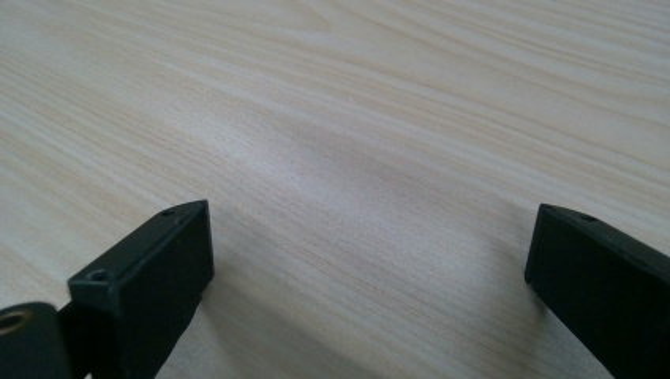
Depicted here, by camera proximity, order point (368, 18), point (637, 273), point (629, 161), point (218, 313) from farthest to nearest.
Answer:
point (368, 18) → point (629, 161) → point (218, 313) → point (637, 273)

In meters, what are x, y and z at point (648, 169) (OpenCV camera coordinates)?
(0.107, -0.007, 0.116)

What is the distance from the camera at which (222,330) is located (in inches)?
3.73

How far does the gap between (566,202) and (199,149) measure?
4.92 inches

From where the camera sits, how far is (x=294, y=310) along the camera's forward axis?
97 millimetres

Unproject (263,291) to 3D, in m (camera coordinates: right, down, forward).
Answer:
(-0.020, 0.029, 0.100)

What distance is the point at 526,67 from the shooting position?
13.8cm

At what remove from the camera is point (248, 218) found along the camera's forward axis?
0.109m

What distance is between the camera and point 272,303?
9.8 centimetres

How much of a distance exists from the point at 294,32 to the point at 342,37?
0.068 feet

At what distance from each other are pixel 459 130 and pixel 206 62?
0.340 ft

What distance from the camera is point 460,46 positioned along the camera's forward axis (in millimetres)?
143

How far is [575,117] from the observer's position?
4.96 inches

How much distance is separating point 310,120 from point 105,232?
0.077m

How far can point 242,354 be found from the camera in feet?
0.302

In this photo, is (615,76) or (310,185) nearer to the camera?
(310,185)

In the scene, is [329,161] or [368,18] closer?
[329,161]

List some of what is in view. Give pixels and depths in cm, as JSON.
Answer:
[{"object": "table", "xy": [356, 119], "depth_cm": 12.7}]
